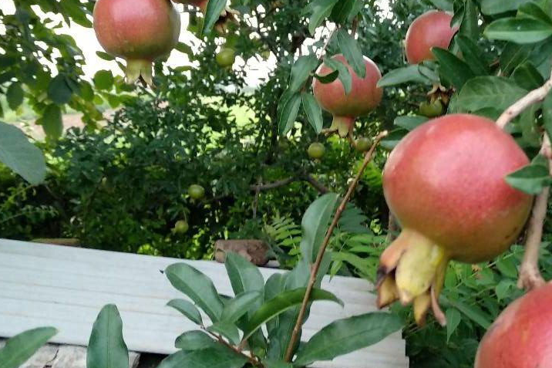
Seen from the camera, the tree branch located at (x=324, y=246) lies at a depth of 48 cm.
